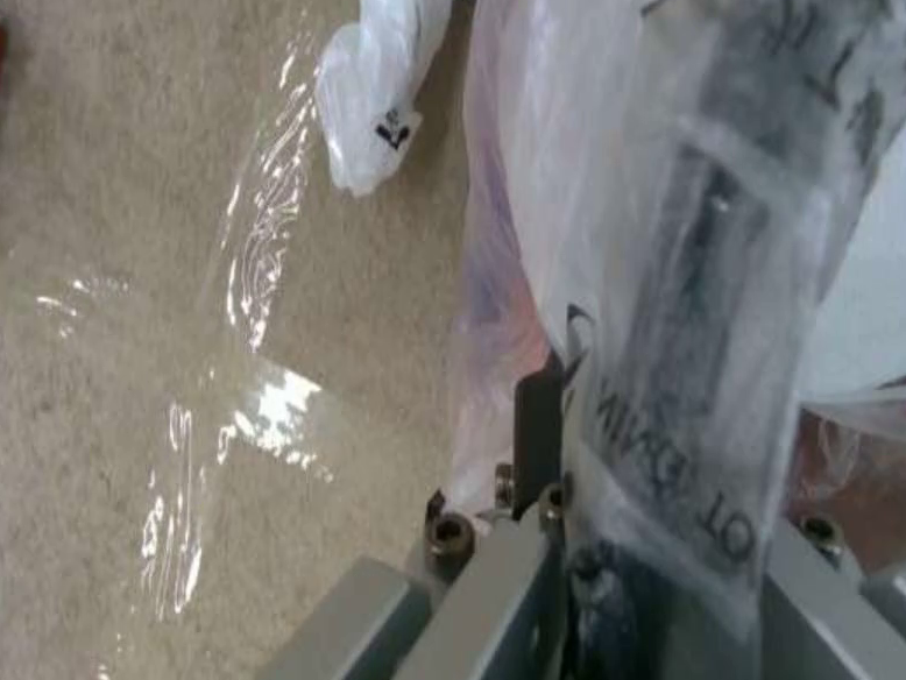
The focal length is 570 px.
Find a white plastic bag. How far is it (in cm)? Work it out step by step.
Pixel: (375, 61)
Opposite edges: (326, 48), (424, 74)
Span in pixels = sqrt((424 - 326)^2 + (74 - 48)^2) = 101 px
Actual span ≈ 4.8 cm
Distance from the camera = focal length * actual span / span in pixels = 570 * 4.8 / 101 = 27.1 cm
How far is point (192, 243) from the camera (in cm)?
33.2
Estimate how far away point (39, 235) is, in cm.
33.1
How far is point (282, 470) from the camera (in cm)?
34.6
